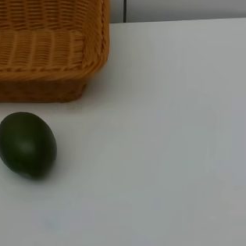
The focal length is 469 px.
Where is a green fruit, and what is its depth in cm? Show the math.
Pixel: (26, 144)
Edges: (11, 169), (41, 119)
Span in pixels = √((41 - 11)² + (169 - 119)²) = 58 px
Real span ≈ 6.0 cm
Distance from the camera = focal length × real span / span in pixels = 469 × 6.0 / 58 = 48.5 cm
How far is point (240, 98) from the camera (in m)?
0.571
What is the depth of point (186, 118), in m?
0.550
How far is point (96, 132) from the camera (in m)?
0.540
